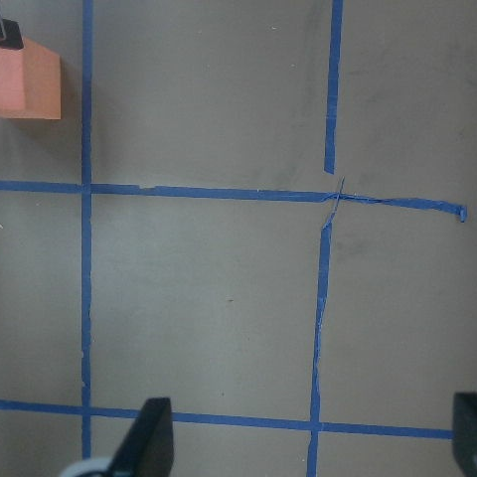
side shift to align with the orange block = 24.6 centimeters left
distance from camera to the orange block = 40.1 centimeters
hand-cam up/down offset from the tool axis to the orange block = 16.8 centimeters up
